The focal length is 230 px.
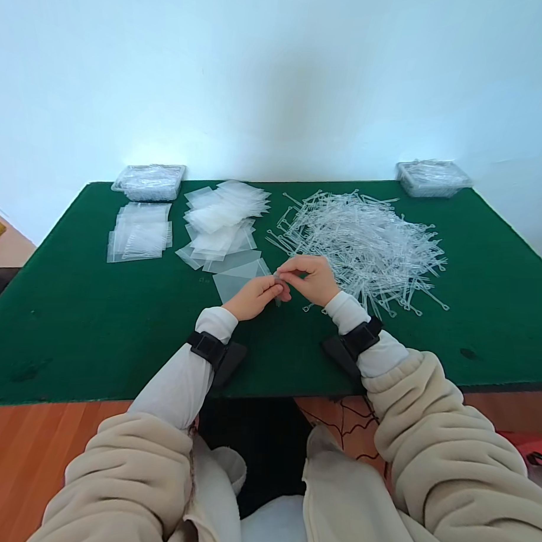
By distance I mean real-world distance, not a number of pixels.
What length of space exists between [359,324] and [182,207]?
539mm

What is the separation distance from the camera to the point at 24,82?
60.8cm

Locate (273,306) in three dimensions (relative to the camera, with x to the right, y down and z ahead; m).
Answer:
(0.006, 0.083, 0.538)

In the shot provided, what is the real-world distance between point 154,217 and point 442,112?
2.698 feet

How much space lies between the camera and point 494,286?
0.683m

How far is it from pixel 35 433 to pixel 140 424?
1098 millimetres

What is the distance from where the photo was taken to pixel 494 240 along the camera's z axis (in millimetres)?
652

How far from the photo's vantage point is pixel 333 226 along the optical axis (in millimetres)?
587

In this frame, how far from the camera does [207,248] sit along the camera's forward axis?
54.7 cm

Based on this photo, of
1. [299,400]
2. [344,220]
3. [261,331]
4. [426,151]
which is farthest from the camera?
[426,151]

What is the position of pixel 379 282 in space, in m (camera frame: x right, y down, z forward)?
(0.234, 0.025, 0.493)

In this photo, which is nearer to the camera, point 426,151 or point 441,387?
point 441,387

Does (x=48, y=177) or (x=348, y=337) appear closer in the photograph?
(x=348, y=337)

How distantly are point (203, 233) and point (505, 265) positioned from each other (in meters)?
0.830

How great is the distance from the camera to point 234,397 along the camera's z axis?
49.0 cm

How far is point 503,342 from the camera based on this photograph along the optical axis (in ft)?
2.213

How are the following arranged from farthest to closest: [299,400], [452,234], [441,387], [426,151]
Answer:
[452,234]
[426,151]
[299,400]
[441,387]

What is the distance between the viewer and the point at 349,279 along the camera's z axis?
49.8 cm

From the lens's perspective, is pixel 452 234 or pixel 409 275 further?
pixel 452 234

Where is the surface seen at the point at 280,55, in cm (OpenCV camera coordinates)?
(2.5, -58.2, 61.9)

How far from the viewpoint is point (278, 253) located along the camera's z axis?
0.549m

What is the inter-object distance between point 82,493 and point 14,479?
113.0cm

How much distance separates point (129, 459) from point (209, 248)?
396 millimetres
